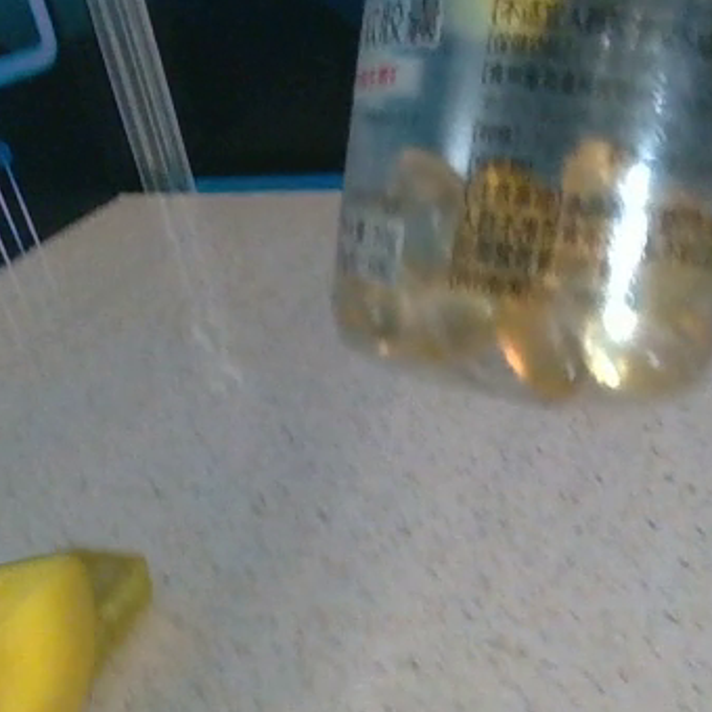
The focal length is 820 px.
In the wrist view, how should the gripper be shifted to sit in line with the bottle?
Centering the claw on the bottle means moving it 1.3 cm to the right and 5.2 cm up.
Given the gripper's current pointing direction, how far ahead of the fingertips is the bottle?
Depth-wise, along the approach, the bottle lies in front of the fingers by 1.4 cm.
